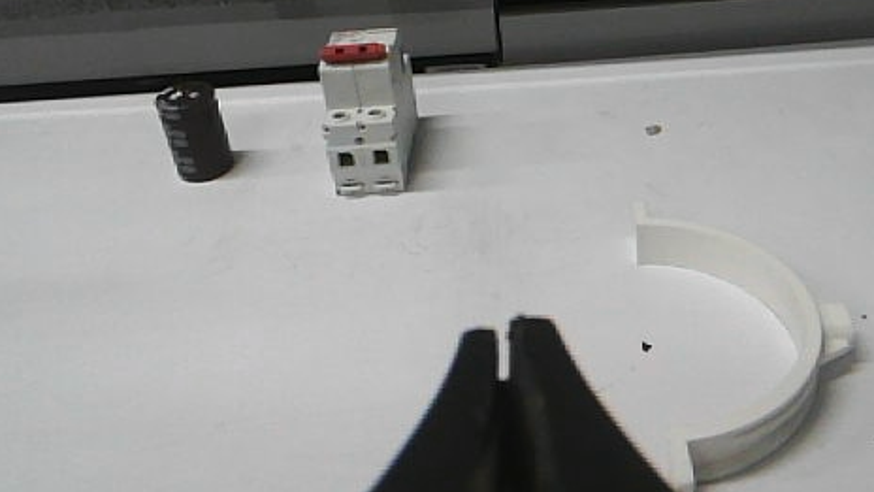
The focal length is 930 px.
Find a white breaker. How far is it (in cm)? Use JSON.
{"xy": [368, 127], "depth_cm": 45.0}
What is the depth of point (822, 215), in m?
0.422
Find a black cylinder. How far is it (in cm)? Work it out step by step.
Pixel: (189, 108)
Opposite edges: (181, 84), (209, 180)
Size in the image = sqrt((209 - 181)^2 + (180 - 84)^2) = 100 px
Real size ≈ 5.3 cm
Depth = focal length * real size / size in the image = 930 * 5.3 / 100 = 49.3 cm
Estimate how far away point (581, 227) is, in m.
0.432
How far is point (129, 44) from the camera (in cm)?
58.9
